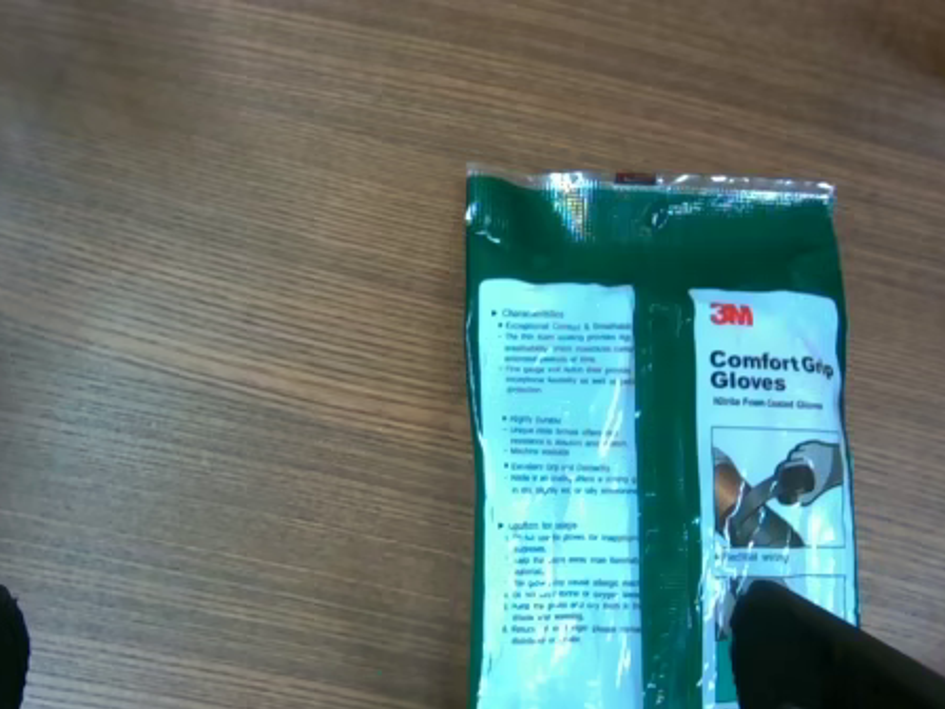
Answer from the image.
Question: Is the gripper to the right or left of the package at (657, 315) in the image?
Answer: left

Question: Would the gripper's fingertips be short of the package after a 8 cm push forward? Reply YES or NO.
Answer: YES

